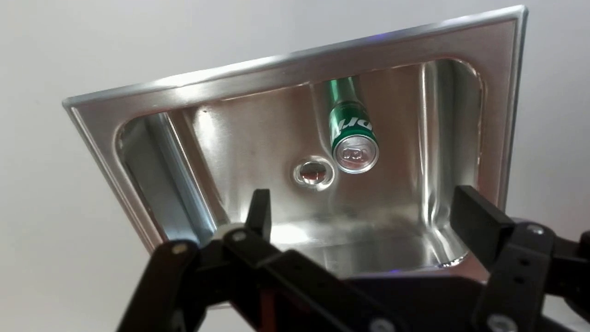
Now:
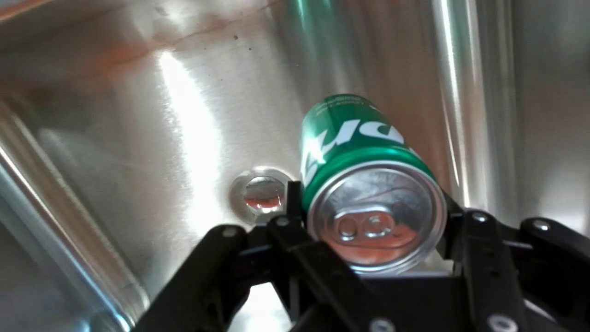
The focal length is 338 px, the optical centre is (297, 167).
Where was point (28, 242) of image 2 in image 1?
[182, 192]
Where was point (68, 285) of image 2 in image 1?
[195, 219]
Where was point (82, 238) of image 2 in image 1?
[205, 192]
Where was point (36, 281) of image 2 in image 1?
[182, 214]
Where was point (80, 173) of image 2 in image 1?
[207, 155]
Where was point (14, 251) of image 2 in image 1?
[175, 197]
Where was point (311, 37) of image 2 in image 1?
[352, 98]
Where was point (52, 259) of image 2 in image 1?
[190, 203]
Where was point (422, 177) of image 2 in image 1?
moved
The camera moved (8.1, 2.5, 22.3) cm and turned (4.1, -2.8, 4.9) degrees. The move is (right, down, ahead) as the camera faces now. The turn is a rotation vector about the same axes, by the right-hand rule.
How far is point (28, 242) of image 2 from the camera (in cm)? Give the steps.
In image 1: (182, 192)
Lens distortion: small
With the camera's turn undone = (182, 192) rotated by (-4.1, 2.8, -4.9) degrees = (203, 225)
Parallax in x = 203 − 28 = 175 px
Pixels from centre = 203 − 297 = -94 px
Depth = (focal length × move right − pixels from centre × move ahead) ÷ parallax = (338 × 8.1 − (-94) × 22.3) ÷ 175 = (2737.8 − (-2096.2)) ÷ 175 = 4834 ÷ 175 = 27.6 cm
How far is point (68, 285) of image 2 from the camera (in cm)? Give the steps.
In image 1: (195, 219)
Lens distortion: small
With the camera's turn undone = (195, 219) rotated by (-4.1, 2.8, -4.9) degrees = (217, 251)
Parallax in x = 217 − 68 = 149 px
Pixels from centre = 217 − 297 = -80 px
Depth = (focal length × move right − pixels from centre × move ahead) ÷ parallax = (338 × 8.1 − (-80) × 22.3) ÷ 149 = (2737.8 − (-1784)) ÷ 149 = 4521.8 ÷ 149 = 30.3 cm
